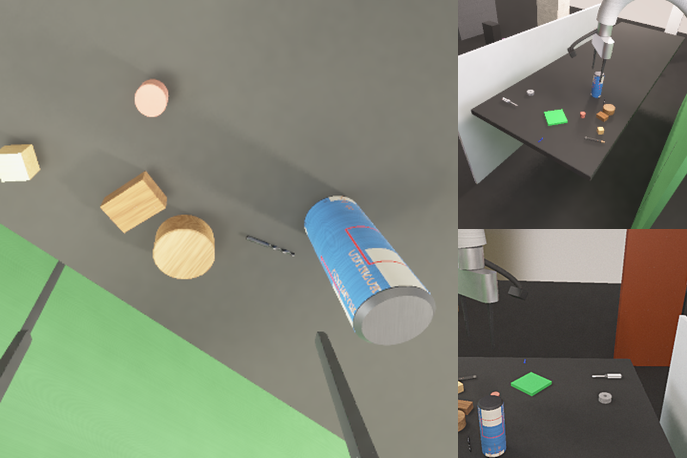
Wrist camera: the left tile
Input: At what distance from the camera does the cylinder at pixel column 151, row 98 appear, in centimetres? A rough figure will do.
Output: 26 centimetres
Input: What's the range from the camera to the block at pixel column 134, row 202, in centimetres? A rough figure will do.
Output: 30 centimetres
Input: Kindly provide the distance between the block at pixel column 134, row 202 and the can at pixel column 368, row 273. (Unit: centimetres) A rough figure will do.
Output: 19 centimetres
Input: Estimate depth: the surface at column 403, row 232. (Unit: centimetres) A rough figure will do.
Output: 37 centimetres
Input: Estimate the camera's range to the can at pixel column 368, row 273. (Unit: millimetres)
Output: 245 millimetres
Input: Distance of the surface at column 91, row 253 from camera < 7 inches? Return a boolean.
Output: False
